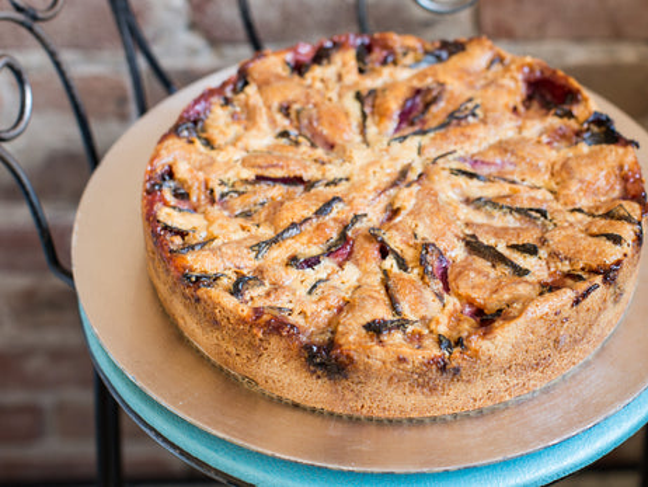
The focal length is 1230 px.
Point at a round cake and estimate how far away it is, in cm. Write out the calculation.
Position in the image: (394, 223)
Endpoints: (146, 223), (643, 228)
Span in pixels = sqrt((643 - 146)^2 + (228 - 223)^2) = 497 px
True span: about 24.4 cm
Distance = focal length * true span / span in pixels = 1230 * 24.4 / 497 = 60.4 cm
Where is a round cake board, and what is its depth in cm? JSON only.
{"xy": [376, 441], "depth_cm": 53.6}
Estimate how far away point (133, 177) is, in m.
0.676
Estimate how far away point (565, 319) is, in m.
0.555
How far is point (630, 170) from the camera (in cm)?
62.7
